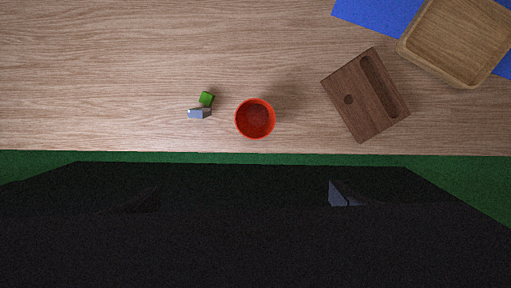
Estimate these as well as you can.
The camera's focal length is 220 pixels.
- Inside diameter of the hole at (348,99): 0.9 in
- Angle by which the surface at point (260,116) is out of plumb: 90 degrees
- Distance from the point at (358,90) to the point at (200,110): 13.8 in
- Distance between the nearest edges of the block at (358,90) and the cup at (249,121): 5.0 in
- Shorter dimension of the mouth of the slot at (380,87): 1.1 in
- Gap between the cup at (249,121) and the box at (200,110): 2.9 in
